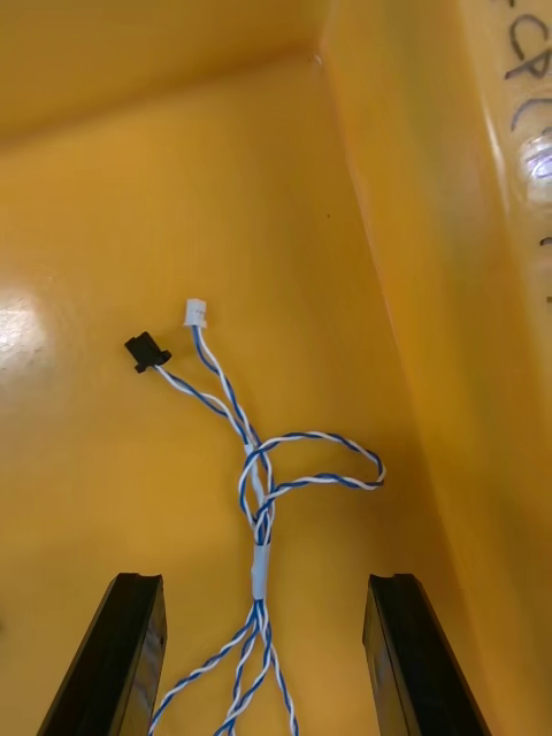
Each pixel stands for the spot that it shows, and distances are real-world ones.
distance from pixel 451,237 to pixel 173,451 - 10.1 centimetres
depth of pixel 326,634 - 15.6 centimetres
camera range to pixel 284,519 - 15.0 centimetres
pixel 173,451 depth estimate - 14.5 centimetres
farther item, pixel 236,239 vs pixel 426,185 - Pixel 236,239
depth reading for pixel 507,569 - 12.0 centimetres
pixel 284,519–pixel 326,634 distance - 4.5 centimetres
